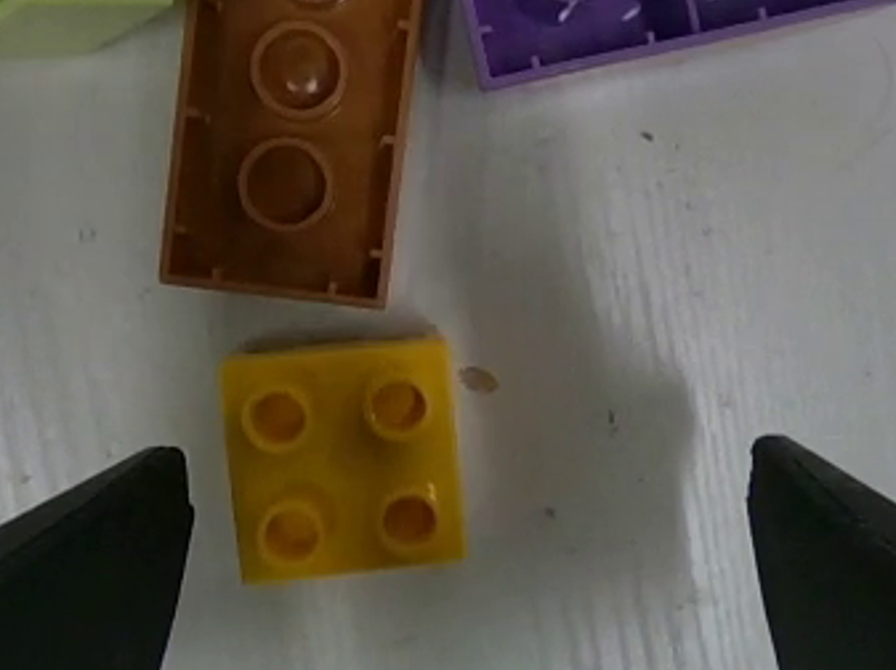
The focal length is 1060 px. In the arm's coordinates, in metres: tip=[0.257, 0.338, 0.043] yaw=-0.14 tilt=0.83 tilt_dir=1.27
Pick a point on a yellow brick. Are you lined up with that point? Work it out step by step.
Yellow brick: at (344, 437)
Spot straight below the gripper: (468, 468)
Error right in the picture ≈ -0.017 m
Error up in the picture ≈ 0.006 m
Picture right, in the arm's axes = (cos(yaw), sin(yaw)) = (cos(-0.14), sin(-0.14)) = (0.990, -0.140)
Picture up, in the arm's axes = (-sin(yaw), cos(yaw)) = (0.140, 0.990)
Move = error right × picture right + error up × picture up = -0.017 × (0.990, -0.140) + 0.006 × (0.140, 0.990) = (-0.016, 0.008) m
Target = tip + move = (0.257, 0.338) + (-0.016, 0.008) = (0.241, 0.346) m
Distance to move = √((-0.016)² + 0.008²) = 0.018 m
Lined up (within 0.02 m)? 0.018 < 0.02, so yes
